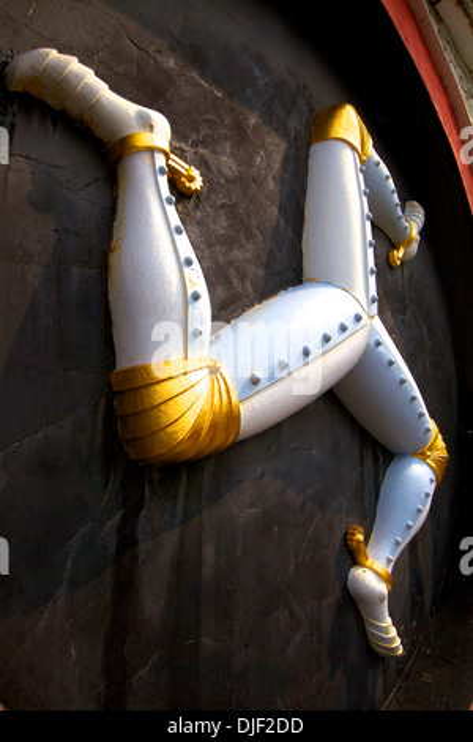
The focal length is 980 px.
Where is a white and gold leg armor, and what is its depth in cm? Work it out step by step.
Position in the image: (271, 333)
Endpoints: (49, 49), (399, 651)
Size in pixels = sqrt((399 - 49)**2 + (651 - 49)**2) = 696 px
True size ~ 177.0 cm
Depth = focal length * true size / size in pixels = 980 * 177.0 / 696 = 249.2 cm
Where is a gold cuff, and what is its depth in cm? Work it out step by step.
Position in the image: (175, 411)
Endpoints: (115, 409), (238, 411)
Size in pixels = sqrt((238 - 115)**2 + (411 - 409)**2) = 123 px
True size ~ 28.6 cm
Depth = focal length * true size / size in pixels = 980 * 28.6 / 123 = 227.9 cm
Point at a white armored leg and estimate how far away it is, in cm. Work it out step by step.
Position in the image: (145, 273)
Endpoints: (73, 59), (196, 457)
Size in pixels = sqrt((196 - 73)**2 + (457 - 59)**2) = 417 px
True size ~ 98.0 cm
Depth = focal length * true size / size in pixels = 980 * 98.0 / 417 = 230.3 cm
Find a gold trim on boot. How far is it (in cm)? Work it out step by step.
Position in the image: (174, 163)
Endpoints: (122, 138), (202, 183)
Size in pixels = sqrt((202 - 122)**2 + (183 - 138)**2) = 92 px
True size ~ 23.4 cm
Depth = focal length * true size / size in pixels = 980 * 23.4 / 92 = 249.3 cm
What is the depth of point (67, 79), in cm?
229.5
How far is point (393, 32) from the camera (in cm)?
313.6
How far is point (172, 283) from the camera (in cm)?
230.1
